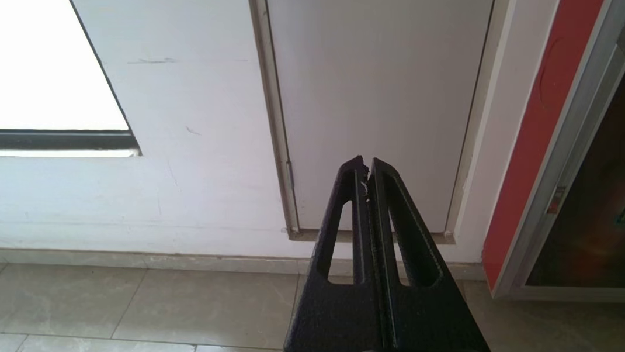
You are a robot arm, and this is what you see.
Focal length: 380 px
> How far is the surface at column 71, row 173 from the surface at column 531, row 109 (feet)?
4.5 ft.
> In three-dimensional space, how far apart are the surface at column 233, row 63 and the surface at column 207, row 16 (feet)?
0.4 ft.
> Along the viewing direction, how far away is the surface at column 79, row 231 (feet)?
4.7 ft.
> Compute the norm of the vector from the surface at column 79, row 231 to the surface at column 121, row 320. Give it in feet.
1.2 ft.
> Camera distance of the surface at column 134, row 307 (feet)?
4.5 ft.
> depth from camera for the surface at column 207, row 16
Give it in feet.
2.9 ft.
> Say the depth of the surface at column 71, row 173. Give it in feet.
4.1 ft.
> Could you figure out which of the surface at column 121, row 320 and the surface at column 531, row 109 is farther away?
The surface at column 121, row 320.
